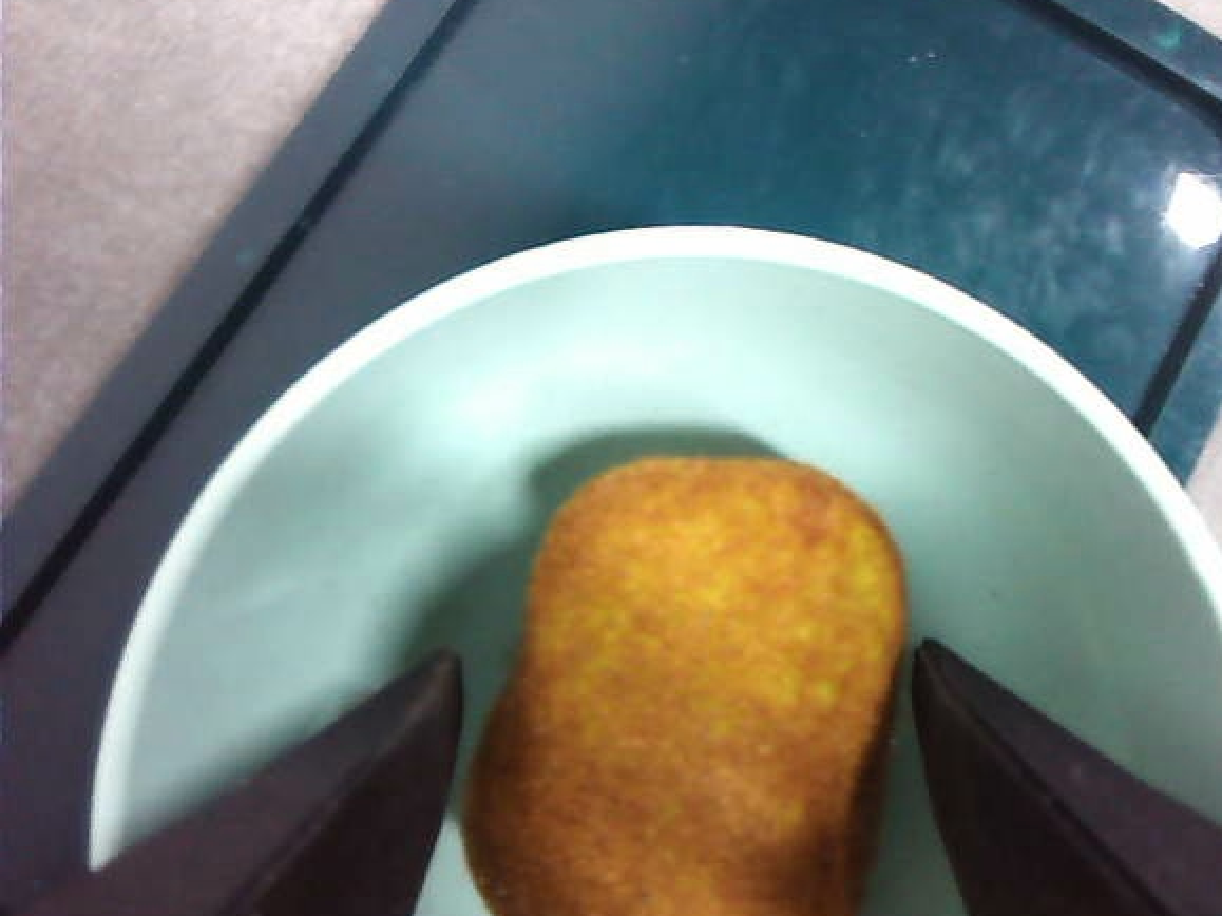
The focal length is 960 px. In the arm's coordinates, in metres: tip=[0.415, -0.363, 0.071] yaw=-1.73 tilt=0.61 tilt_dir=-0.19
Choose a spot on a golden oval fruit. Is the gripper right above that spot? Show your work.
Golden oval fruit: pixel (686, 718)
Going straight down, the gripper lands at: (698, 672)
Gap right in the picture ≈ -0.002 m
Gap up in the picture ≈ -0.006 m
Picture right, in the arm's axes = (cos(yaw), sin(yaw)) = (cos(-1.73), sin(-1.73)) = (-0.159, -0.987)
Picture up, in the arm's axes = (-sin(yaw), cos(yaw)) = (0.987, -0.159)
Move = gap right · picture right + gap up · picture up = -0.002 · (-0.159, -0.987) + (-0.006) · (0.987, -0.159) = (-0.006, 0.003) m
Goal = tip + move = (0.415, -0.363) + (-0.006, 0.003) = (0.409, -0.360) m
Distance to move = √((-0.006)² + 0.003²) = 0.007 m
Lined up (within 0.02 m)? 0.007 < 0.02, so yes
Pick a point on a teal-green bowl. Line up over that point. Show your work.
Teal-green bowl: pixel (1056, 484)
Going straight down, the gripper lands at: (698, 672)
Gap right in the picture ≈ 0.044 m
Gap up in the picture ≈ 0.022 m
Picture right, in the arm's axes = (cos(yaw), sin(yaw)) = (cos(-1.73), sin(-1.73)) = (-0.159, -0.987)
Picture up, in the arm's axes = (-sin(yaw), cos(yaw)) = (0.987, -0.159)
Move = gap right · picture right + gap up · picture up = 0.044 · (-0.159, -0.987) + 0.022 · (0.987, -0.159) = (0.015, -0.047) m
Goal = tip + move = (0.415, -0.363) + (0.015, -0.047) = (0.430, -0.410) m
Distance to move = √(0.015² + (-0.047)²) = 0.049 m
Lined up to begin with (within 0.02 m)? 0.049 ≥ 0.02, so no
